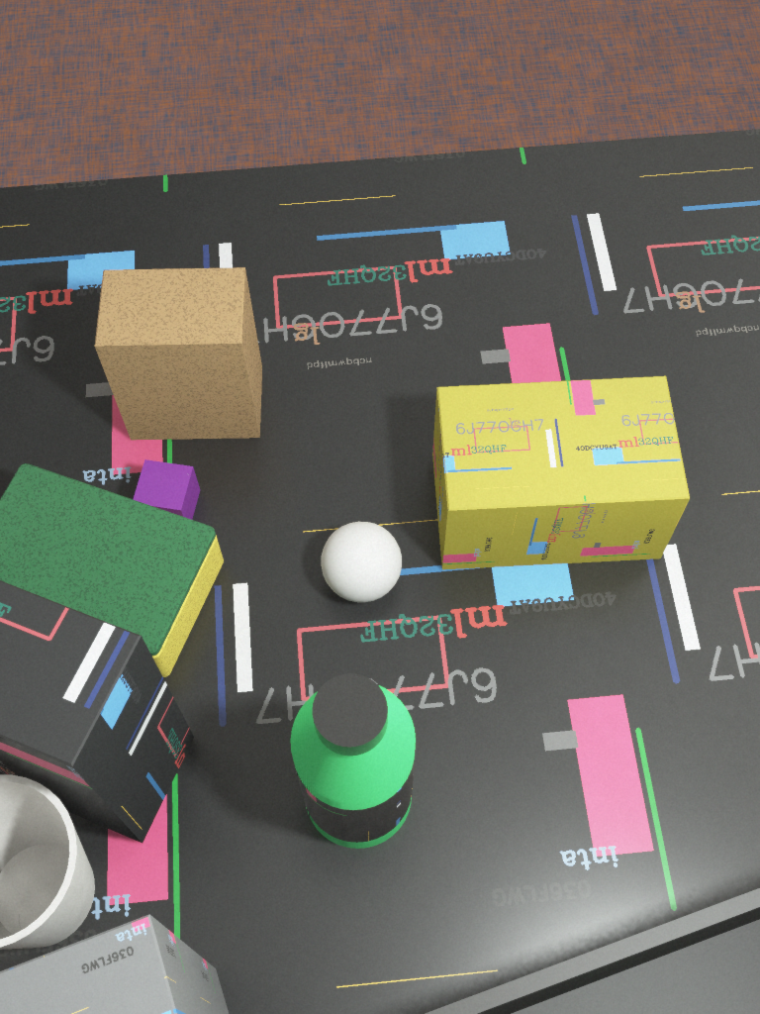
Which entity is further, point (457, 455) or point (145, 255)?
point (145, 255)

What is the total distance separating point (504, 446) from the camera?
59.6 centimetres

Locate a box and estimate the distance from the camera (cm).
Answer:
[556,472], 58.8 cm

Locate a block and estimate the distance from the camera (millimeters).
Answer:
(168,487), 638 millimeters

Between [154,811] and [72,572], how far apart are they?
127mm

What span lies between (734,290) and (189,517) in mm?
362

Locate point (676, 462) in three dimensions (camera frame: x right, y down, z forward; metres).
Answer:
(0.149, -0.022, 0.590)

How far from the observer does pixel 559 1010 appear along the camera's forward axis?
0.54 m

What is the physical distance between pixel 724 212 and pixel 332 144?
97.6 centimetres

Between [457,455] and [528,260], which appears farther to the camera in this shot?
[528,260]

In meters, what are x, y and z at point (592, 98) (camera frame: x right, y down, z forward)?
(0.301, -0.579, 1.671)

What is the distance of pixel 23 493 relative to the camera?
62.3 centimetres

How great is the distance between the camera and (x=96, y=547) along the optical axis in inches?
23.95

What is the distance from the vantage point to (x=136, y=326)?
60.3 centimetres

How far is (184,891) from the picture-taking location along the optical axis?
568mm

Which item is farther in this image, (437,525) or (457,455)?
(437,525)

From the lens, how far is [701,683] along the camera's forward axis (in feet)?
2.01

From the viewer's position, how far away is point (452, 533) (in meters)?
0.60

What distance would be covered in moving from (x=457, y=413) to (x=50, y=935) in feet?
1.02
